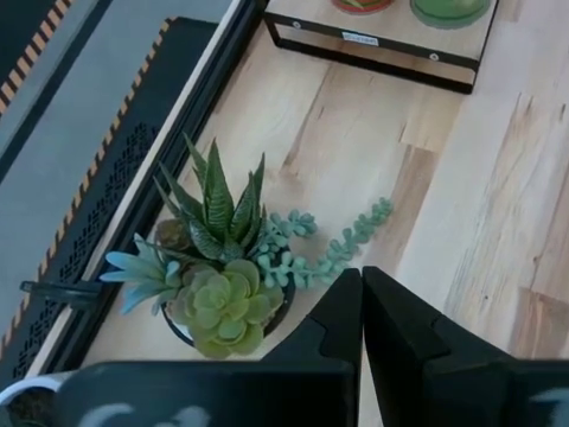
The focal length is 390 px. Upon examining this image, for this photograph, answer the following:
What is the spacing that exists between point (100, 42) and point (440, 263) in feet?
6.387

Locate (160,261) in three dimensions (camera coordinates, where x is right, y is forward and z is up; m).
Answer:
(-0.079, 0.257, -0.031)

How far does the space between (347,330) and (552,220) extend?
0.295 meters

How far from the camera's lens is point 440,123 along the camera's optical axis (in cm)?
33.0

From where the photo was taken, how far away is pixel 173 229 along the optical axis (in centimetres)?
24.8

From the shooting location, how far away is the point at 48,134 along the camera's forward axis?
1.724 metres

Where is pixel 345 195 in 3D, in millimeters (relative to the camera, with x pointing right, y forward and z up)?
(55, 336, 16)

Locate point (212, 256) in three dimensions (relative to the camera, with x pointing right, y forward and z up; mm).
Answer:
(-45, 254, -28)

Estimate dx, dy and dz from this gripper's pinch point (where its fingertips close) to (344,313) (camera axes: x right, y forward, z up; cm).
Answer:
(-1.0, -3.4, 0.1)

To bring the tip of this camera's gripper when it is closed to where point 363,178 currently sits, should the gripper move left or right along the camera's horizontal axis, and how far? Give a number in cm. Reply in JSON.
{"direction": "right", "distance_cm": 4.9}

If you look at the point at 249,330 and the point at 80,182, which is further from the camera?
the point at 80,182

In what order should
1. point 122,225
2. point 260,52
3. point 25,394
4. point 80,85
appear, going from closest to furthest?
point 25,394
point 122,225
point 260,52
point 80,85

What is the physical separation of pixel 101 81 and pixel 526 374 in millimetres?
1961

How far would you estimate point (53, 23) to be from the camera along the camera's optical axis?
75.45 inches

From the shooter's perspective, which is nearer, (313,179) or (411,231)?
(411,231)

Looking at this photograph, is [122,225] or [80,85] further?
[80,85]

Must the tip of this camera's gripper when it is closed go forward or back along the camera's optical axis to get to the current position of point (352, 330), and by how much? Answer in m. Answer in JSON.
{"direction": "back", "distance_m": 0.040}

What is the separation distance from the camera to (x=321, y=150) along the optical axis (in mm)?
354

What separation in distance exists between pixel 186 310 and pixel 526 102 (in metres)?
0.323

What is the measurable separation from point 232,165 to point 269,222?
122 millimetres

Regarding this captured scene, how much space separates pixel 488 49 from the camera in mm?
338

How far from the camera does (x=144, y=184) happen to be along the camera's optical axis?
382mm

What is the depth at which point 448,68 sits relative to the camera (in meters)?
0.314

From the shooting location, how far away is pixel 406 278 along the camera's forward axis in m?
0.301

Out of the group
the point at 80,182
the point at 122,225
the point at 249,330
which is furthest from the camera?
the point at 80,182

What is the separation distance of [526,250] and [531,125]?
0.110m

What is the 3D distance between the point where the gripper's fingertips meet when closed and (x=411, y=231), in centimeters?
22.0
